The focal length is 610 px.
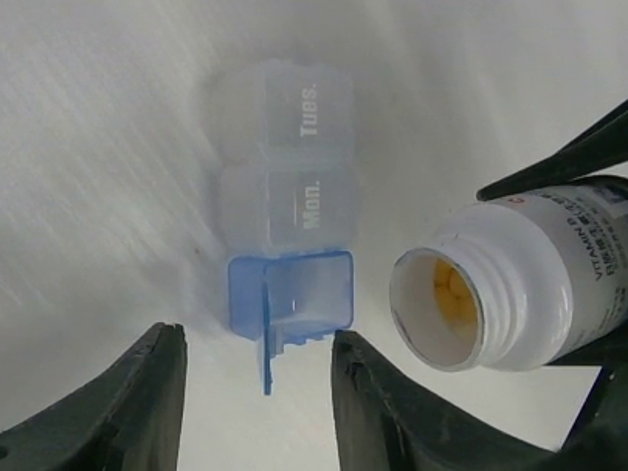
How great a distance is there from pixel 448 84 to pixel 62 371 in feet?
0.651

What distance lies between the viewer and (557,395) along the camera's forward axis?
1.168 feet

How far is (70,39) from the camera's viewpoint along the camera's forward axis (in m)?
0.160

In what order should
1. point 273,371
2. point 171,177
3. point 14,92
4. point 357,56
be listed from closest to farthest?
point 14,92, point 171,177, point 273,371, point 357,56

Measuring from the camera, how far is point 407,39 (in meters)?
0.252

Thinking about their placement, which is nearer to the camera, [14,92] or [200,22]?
[14,92]

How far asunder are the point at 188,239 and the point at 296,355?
0.204ft

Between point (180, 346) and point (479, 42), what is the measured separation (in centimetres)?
21.8

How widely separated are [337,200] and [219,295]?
4.9 centimetres

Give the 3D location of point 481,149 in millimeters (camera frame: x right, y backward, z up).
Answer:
(78, -292, 40)

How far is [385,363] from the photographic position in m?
0.118

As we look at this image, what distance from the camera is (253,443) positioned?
20.6cm

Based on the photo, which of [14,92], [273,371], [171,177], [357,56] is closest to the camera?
[14,92]

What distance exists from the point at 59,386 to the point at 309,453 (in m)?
0.102

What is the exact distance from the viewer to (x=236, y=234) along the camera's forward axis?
192 millimetres

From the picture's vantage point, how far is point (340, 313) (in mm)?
203

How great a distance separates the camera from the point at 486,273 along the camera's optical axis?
159mm

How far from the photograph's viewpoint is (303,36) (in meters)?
0.215

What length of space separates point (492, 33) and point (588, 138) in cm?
12.3

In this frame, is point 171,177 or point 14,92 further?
point 171,177

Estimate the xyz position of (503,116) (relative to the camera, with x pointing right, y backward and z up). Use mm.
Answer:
(91, -303, 57)

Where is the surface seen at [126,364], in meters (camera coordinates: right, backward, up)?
(-0.035, -0.111, -0.024)

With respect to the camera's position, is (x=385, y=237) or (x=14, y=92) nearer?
(x=14, y=92)
